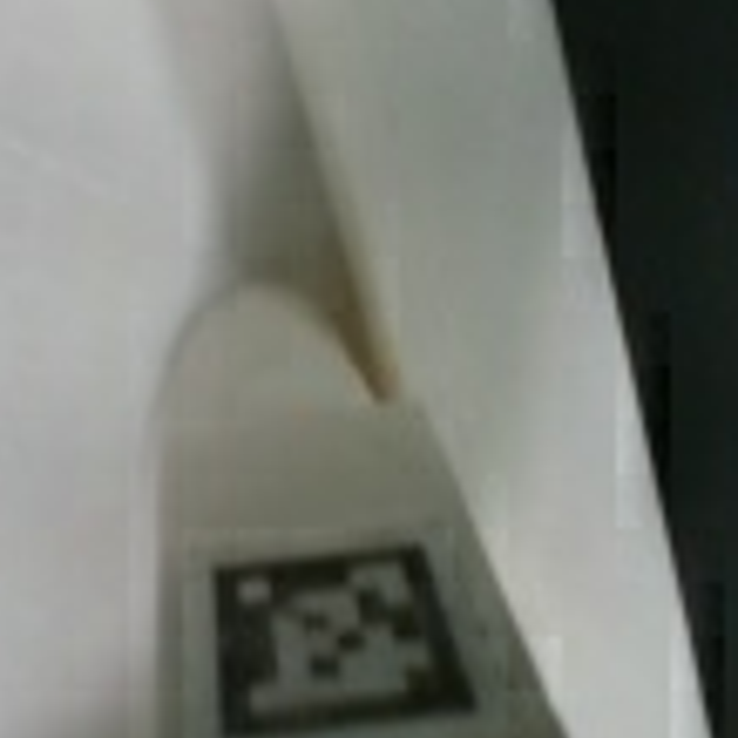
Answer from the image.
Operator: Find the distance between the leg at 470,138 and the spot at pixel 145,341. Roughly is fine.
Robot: About 49 mm
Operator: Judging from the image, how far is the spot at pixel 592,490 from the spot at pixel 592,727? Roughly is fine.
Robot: About 19 mm
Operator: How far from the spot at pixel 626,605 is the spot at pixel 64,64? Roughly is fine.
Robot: About 84 mm
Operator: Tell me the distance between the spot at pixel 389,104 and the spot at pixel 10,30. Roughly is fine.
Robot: About 51 mm
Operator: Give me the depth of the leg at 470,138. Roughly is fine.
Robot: About 126 mm
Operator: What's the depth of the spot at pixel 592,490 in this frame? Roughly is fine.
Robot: About 138 mm
